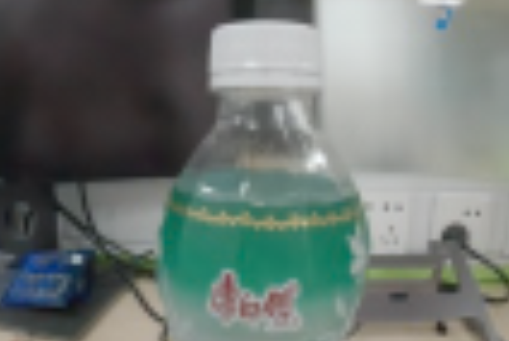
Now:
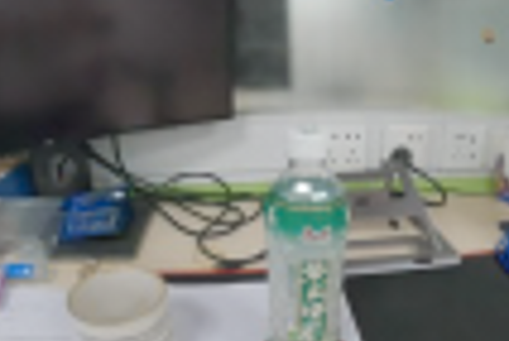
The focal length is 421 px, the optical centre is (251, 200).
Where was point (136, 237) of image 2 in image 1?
[89, 316]
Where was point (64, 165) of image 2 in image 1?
[31, 216]
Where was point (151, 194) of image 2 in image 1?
[126, 265]
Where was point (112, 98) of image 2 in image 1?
[77, 133]
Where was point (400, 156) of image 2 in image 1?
[455, 236]
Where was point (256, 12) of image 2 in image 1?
hidden
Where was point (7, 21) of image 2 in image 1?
out of view
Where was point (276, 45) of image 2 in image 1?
hidden
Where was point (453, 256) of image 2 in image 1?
out of view
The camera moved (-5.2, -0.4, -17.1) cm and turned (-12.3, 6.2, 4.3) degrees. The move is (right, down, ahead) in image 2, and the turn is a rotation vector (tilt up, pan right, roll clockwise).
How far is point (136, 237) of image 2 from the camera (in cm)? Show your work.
Same point in image 1: (89, 316)
Lens distortion: too large to triangulate
Depth by eye: about 59.9 cm
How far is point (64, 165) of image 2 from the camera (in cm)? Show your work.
Same point in image 1: (31, 216)
Lens distortion: too large to triangulate
Depth by eye: about 65.9 cm
